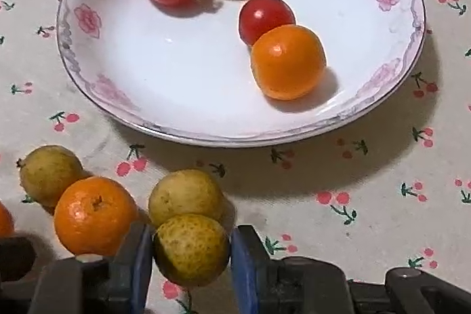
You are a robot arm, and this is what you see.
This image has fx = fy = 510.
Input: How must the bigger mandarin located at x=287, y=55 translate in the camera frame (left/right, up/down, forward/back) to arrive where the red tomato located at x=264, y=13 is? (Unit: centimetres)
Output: Left 0.6cm; up 2.4cm; forward 2.3cm
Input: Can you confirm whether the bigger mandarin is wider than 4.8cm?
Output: No
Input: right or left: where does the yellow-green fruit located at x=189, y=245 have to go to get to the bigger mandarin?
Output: Right
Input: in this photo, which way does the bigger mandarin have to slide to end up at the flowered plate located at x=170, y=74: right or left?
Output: Left
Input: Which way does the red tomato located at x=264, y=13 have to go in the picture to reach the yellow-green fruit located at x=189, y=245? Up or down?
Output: Down
